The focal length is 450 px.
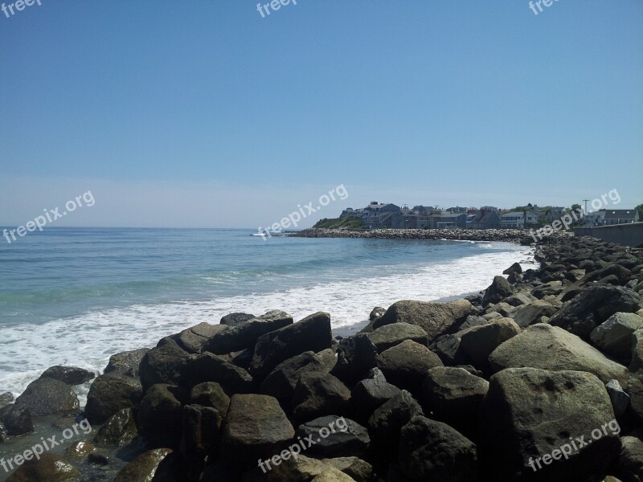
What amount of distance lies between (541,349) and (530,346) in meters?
0.12

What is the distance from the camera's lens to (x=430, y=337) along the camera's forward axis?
7.25 metres

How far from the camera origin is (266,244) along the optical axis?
63875mm

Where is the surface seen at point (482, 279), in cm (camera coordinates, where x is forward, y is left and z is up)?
(2245, -801, -190)

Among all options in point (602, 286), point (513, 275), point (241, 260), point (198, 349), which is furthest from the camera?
point (241, 260)

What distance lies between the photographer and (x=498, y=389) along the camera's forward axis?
418cm

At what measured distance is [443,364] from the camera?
5.84 meters

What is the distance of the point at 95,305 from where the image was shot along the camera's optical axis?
14531 mm

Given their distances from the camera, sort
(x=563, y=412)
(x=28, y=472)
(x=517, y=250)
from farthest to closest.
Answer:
(x=517, y=250)
(x=28, y=472)
(x=563, y=412)

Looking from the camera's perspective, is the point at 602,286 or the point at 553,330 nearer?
the point at 553,330

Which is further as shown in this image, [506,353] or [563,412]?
[506,353]

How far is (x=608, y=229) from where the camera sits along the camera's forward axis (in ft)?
132

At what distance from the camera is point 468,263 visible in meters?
31.3

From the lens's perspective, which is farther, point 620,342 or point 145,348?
point 145,348

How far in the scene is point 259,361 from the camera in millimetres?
6375

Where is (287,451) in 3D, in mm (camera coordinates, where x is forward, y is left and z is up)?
(4508, 341, -2099)

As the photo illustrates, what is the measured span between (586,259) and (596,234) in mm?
29546

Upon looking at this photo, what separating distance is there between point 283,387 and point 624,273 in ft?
34.1

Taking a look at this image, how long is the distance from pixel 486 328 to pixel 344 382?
6.46 ft

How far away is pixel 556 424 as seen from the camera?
3850 mm

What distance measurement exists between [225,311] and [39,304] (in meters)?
6.55

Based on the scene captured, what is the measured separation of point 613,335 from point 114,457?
6205 mm

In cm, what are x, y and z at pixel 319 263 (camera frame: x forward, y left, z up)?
(3152, 14, -154)
